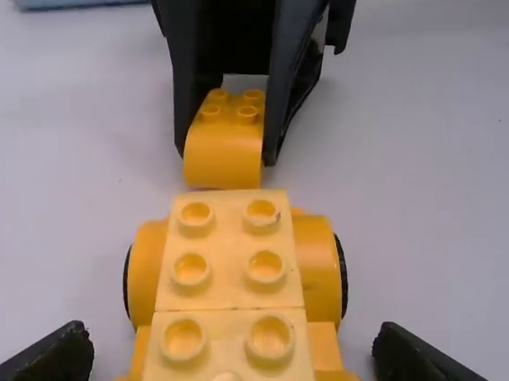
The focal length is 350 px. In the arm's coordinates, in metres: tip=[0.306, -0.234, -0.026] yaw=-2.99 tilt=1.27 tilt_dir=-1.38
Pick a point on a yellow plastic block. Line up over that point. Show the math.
Yellow plastic block: at (224, 368)
Where the gripper would land: (230, 341)
Error right in the picture ≈ 0.001 m
Error up in the picture ≈ -0.018 m
Picture right, in the arm's axes = (cos(yaw), sin(yaw)) = (cos(-2.99), sin(-2.99)) = (-0.989, -0.151)
Picture up, in the arm's axes = (-sin(yaw), cos(yaw)) = (0.151, -0.989)
Move = error right * picture right + error up * picture up = 0.001 * (-0.989, -0.151) + (-0.018) * (0.151, -0.989) = (-0.004, 0.018) m
Goal = tip + move = (0.306, -0.234) + (-0.004, 0.018) = (0.302, -0.216) m
Length of the move = sqrt((-0.004)^2 + 0.018^2) = 0.018 m
Lined up to begin with (within 0.02 m)? 0.018 < 0.02, so yes
